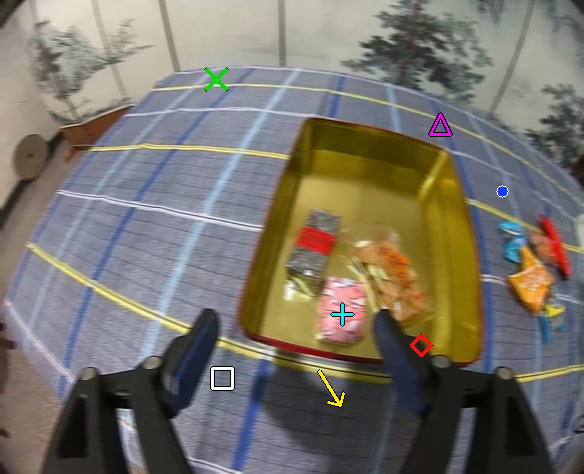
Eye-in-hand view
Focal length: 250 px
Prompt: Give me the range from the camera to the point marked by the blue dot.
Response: 27.2cm

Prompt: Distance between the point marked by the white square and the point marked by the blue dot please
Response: 43.4cm

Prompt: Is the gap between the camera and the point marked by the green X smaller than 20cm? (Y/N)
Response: N

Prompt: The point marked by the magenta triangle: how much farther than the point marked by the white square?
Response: 19.6cm

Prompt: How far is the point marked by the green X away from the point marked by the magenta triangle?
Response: 47.1cm

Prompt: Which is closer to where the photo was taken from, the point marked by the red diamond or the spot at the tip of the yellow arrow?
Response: the point marked by the red diamond

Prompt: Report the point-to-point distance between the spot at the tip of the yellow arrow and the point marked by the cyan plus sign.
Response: 7.2cm

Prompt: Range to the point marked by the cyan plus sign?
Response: 16.1cm

